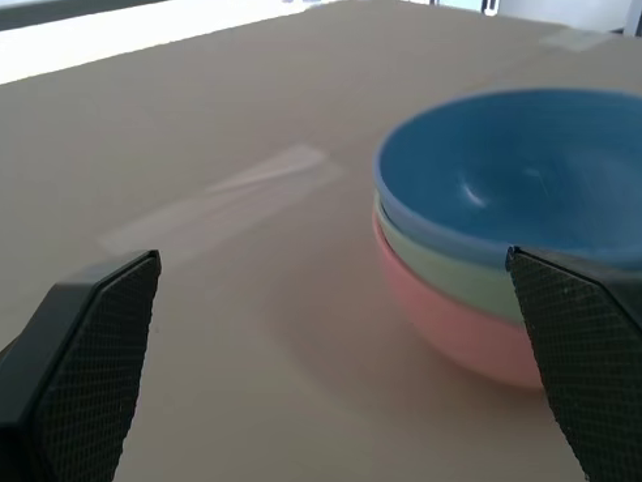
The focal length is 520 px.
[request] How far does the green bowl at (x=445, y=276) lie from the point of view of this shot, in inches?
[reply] 7.8 inches
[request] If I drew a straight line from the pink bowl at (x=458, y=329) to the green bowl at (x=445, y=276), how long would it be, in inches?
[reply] 1.0 inches
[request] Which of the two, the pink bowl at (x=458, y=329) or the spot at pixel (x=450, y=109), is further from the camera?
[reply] The spot at pixel (x=450, y=109)
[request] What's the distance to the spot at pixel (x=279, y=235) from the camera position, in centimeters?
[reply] 33.5 centimeters
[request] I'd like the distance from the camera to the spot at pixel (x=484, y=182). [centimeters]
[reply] 28.6 centimeters
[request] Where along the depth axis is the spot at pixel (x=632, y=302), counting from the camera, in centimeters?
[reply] 7.5 centimeters
